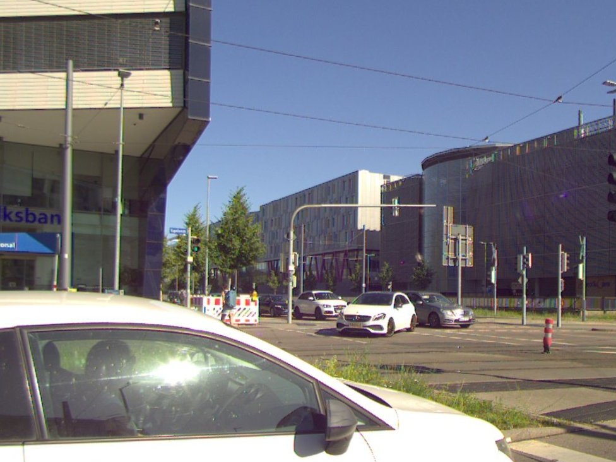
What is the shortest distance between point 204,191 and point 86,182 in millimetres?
7141

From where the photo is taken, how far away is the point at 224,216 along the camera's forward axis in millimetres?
36429

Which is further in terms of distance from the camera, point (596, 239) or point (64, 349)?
point (596, 239)

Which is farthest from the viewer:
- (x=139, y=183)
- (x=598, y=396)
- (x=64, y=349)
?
(x=139, y=183)

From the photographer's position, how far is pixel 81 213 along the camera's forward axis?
1322 inches

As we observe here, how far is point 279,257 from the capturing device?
28.1m

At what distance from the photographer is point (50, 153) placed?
3334 cm

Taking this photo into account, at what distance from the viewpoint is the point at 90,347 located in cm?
233

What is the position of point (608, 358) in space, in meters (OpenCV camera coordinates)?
(6.23, 2.54, 12.37)

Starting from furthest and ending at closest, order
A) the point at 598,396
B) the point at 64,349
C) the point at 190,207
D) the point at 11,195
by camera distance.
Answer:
the point at 190,207 → the point at 11,195 → the point at 598,396 → the point at 64,349

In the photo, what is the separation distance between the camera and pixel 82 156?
34.0 meters

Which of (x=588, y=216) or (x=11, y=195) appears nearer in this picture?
(x=11, y=195)

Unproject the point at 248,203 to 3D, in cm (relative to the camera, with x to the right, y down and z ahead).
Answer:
(-345, -147, 3741)

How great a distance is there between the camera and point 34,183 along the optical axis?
1439 inches

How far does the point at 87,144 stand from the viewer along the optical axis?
110 ft

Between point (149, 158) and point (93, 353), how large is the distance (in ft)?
111

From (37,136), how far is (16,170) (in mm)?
1987

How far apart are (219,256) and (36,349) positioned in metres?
33.8

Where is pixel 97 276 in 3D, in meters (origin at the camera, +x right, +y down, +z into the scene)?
(-10.99, 2.36, 33.36)

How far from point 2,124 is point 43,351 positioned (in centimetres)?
3089

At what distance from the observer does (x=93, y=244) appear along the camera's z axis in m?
38.1

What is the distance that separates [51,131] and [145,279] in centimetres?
809
